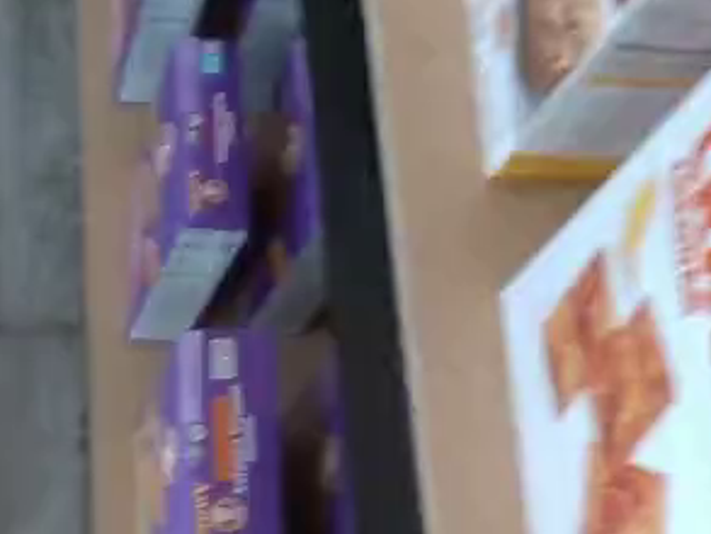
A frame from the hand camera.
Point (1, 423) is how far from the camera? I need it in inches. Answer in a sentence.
Looking through the camera, point (1, 423) is about 42.6 inches away.

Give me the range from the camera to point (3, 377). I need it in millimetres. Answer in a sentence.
From the lens, point (3, 377) is about 1096 millimetres away.

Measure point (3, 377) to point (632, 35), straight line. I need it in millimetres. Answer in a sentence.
The distance separating point (3, 377) and point (632, 35) is roughly 824 millimetres.

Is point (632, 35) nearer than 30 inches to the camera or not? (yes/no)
yes

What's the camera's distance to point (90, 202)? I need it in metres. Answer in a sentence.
Point (90, 202) appears at a camera distance of 1.106 metres.

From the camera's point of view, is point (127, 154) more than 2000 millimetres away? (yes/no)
no

